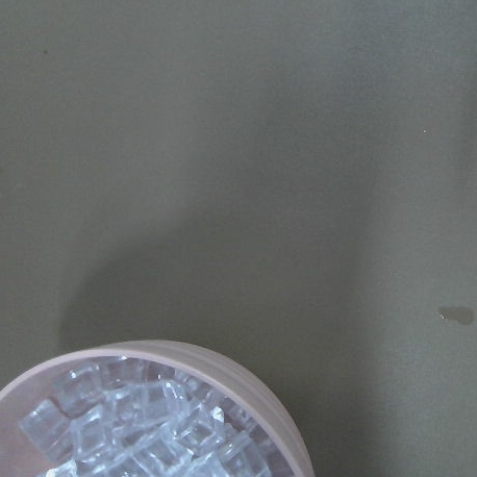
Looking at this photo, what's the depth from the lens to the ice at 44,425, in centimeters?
28.6
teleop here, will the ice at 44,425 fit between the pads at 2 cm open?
Nope
